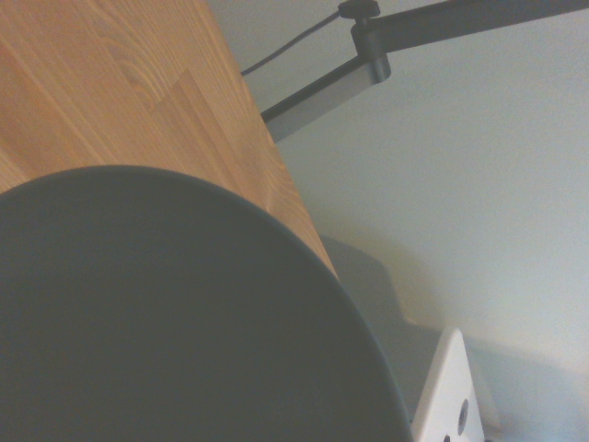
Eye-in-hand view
[request] Seen from the camera, which is farther off, the point at x=447, y=50 or the point at x=366, y=211?
[reply] The point at x=366, y=211
[request] At what distance from the camera does the point at x=430, y=176 appear, in inches? No need to be exact.
[reply] ~32 inches
[request] Find the distance between the point at x=587, y=37 and the camera. Report lengths in inches. No need to be exact.
[reply] ~22 inches
[request] Could you tell me how far apart the point at x=477, y=334 and the point at x=366, y=211 really are, in inches? No need to be exact.
[reply] ~14 inches
[request] Depth reading at the point at x=130, y=113, in inches? No need to be exact.
[reply] ~12 inches
